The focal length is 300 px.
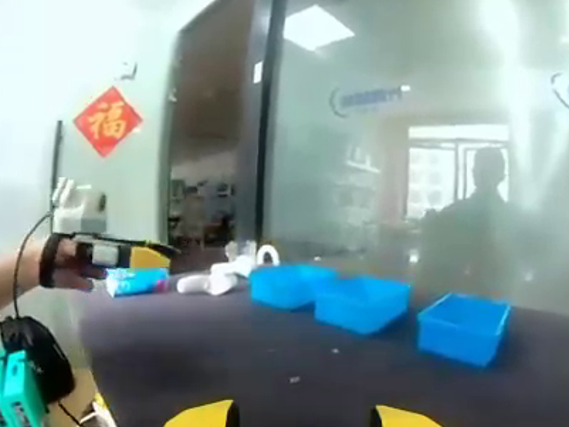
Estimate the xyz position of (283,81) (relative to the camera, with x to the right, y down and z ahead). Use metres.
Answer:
(-0.014, -0.500, 1.059)

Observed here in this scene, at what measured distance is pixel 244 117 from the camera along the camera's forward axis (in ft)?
3.697

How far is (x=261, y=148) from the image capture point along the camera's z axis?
1083 millimetres

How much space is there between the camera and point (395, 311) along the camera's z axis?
47.3 cm

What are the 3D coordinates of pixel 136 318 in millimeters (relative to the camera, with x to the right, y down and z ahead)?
(-265, 172, 462)

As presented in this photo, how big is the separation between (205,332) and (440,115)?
2.342 ft

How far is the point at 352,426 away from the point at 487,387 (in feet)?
0.566

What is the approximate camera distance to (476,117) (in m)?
0.599

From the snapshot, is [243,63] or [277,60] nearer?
[277,60]

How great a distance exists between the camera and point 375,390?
0.265 metres

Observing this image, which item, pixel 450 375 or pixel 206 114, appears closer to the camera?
pixel 450 375

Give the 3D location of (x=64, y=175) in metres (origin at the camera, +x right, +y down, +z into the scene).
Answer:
(-1.270, -0.285, 1.398)

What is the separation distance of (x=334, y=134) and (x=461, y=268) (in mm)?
536

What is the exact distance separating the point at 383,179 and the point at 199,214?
1220mm

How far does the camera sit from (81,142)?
1.446 metres

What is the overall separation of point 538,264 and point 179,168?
1.784 metres

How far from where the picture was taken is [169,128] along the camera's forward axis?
1778 mm

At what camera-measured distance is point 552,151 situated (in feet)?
1.529

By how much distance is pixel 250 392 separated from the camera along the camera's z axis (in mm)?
267

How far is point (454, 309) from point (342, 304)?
0.202 metres

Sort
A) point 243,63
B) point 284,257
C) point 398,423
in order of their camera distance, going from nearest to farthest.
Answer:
1. point 398,423
2. point 284,257
3. point 243,63

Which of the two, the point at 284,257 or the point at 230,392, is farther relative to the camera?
the point at 284,257

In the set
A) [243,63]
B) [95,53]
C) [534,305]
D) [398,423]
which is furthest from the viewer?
[95,53]
